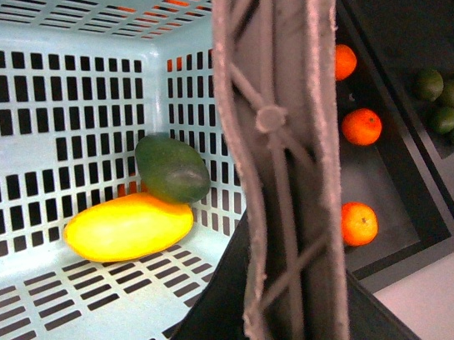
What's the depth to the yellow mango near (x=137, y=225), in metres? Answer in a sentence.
In this image, the depth of the yellow mango near (x=137, y=225) is roughly 0.287 metres.

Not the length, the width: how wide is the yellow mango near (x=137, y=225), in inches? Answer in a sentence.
A gripper closing on the yellow mango near (x=137, y=225) needs an opening of about 2.2 inches.

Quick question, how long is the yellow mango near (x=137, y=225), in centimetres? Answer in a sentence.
The true length of the yellow mango near (x=137, y=225), not its pixel size, is 10.8 centimetres.

